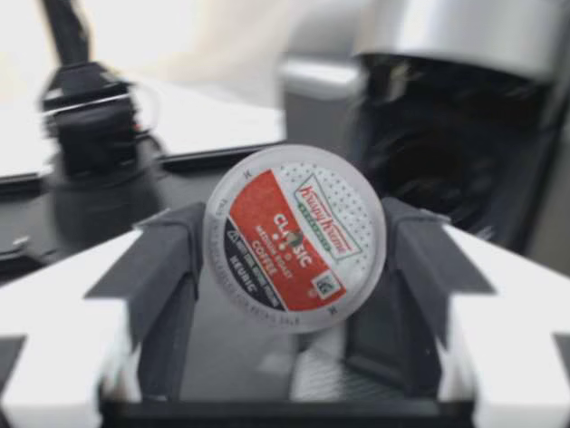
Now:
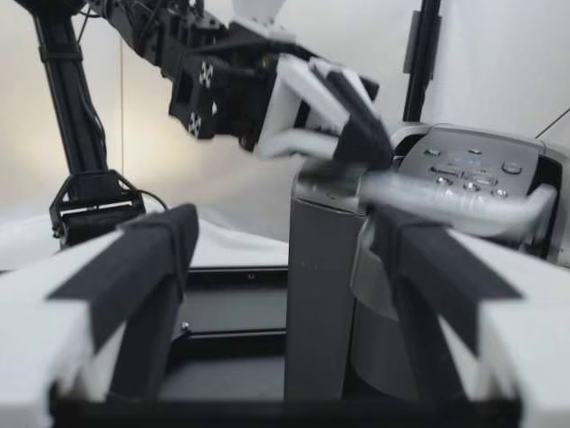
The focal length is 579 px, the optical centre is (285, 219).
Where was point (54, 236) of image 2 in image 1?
[45, 139]
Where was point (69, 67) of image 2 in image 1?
out of view
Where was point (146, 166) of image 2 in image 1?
[139, 45]
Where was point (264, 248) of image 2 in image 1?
[273, 122]
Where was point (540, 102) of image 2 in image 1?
out of view
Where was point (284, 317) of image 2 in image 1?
hidden
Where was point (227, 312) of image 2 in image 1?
hidden
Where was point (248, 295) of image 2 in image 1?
hidden
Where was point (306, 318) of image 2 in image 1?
hidden
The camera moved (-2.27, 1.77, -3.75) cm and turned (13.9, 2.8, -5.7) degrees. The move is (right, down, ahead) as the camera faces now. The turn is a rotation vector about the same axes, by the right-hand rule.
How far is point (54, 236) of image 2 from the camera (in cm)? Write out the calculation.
Same point in image 1: (45, 139)
Lens distortion: small
With the camera's turn undone = (45, 139) rotated by (-13.9, -2.8, 5.7) degrees = (16, 255)
Parallax in x = 16 − 54 = -38 px
Pixels from centre = 16 − 285 = -269 px
Depth = (focal length × move right − pixels from centre × move ahead) ÷ parallax = (579 × (-2.27) − (-269) × (-3.75)) ÷ (-38) = (-1314.33 − 1008.75) ÷ (-38) = -2323.08 ÷ (-38) = 61.1 cm
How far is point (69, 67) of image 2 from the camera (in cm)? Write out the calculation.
Same point in image 1: out of view, so can't triangulate
Depth by eye ≈ 60.7 cm
